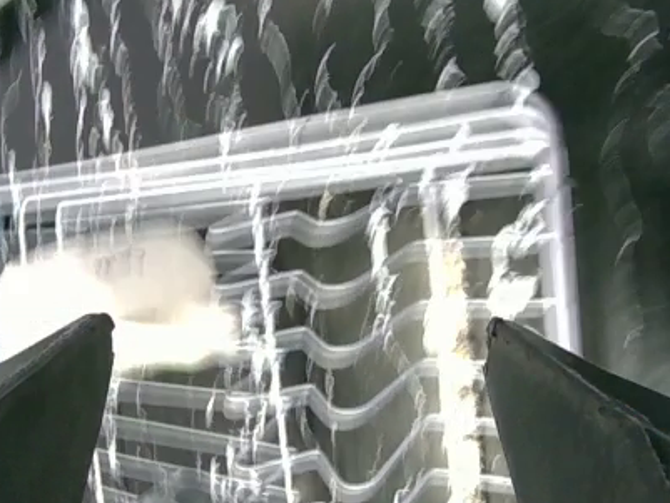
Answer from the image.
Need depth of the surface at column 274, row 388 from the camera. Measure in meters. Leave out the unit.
0.422
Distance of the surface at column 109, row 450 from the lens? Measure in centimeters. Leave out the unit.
51.2
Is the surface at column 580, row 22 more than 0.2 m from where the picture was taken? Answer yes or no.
Yes.
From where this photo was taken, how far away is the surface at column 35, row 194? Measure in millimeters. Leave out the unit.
527
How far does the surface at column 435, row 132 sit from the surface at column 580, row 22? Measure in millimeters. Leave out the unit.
86
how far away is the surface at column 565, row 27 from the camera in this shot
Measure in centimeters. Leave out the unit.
31.4
